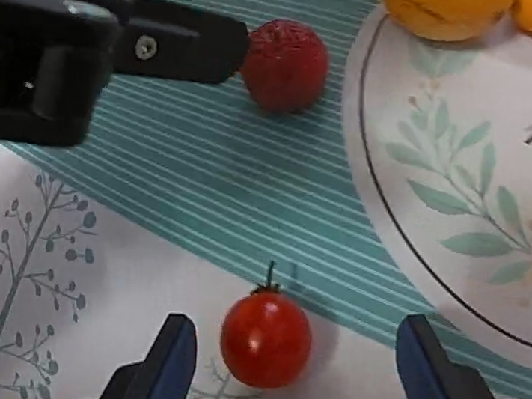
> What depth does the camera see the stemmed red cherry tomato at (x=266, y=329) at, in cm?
12.5 cm, roughly.
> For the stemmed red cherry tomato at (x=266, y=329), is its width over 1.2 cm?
Yes.
